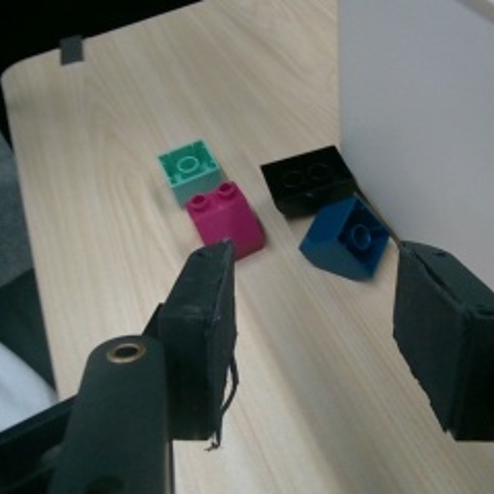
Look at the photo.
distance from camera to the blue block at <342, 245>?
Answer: 22.1 centimeters
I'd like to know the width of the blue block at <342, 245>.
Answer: 4.1 centimeters
